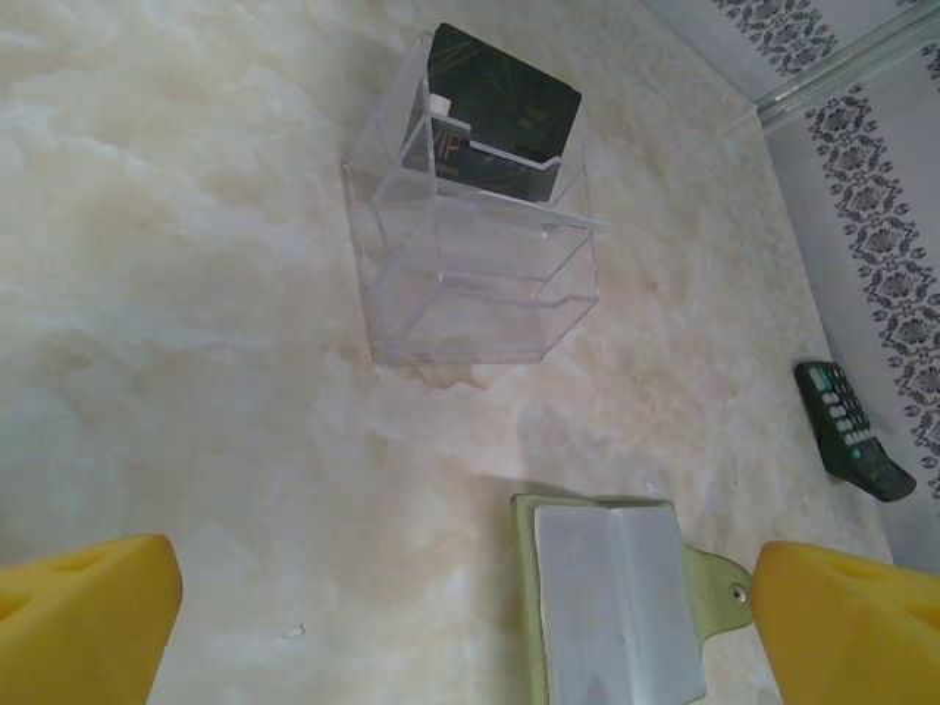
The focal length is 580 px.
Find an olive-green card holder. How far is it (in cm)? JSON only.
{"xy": [610, 602], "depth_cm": 26.8}
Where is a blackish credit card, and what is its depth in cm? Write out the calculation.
Position in the image: (500, 116)
Endpoints: (471, 185), (511, 56)
Size in the image = sqrt((511 - 471)^2 + (185 - 56)^2) = 135 px
Actual size ≈ 5.7 cm
Depth = focal length * actual size / size in the image = 580 * 5.7 / 135 = 24.5 cm
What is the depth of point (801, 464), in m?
0.509
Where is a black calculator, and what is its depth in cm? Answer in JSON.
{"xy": [852, 426], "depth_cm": 56.4}
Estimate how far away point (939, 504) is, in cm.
63.6
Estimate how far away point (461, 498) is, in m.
0.248
